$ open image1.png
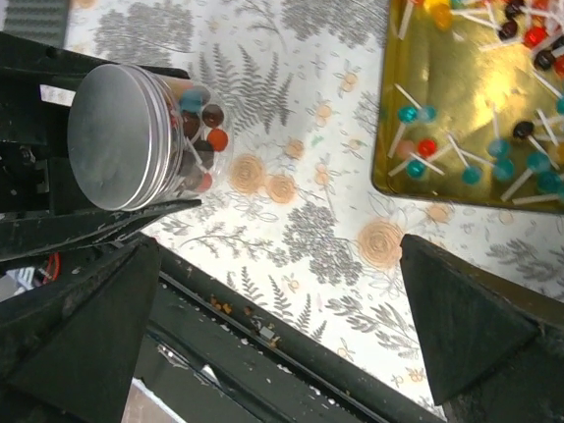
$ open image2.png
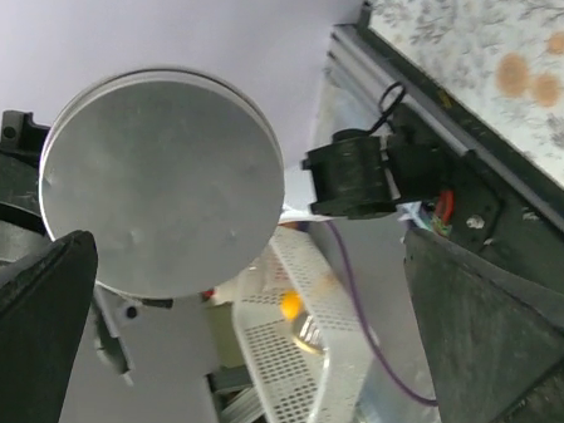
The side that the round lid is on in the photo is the left.
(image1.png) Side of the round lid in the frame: left.
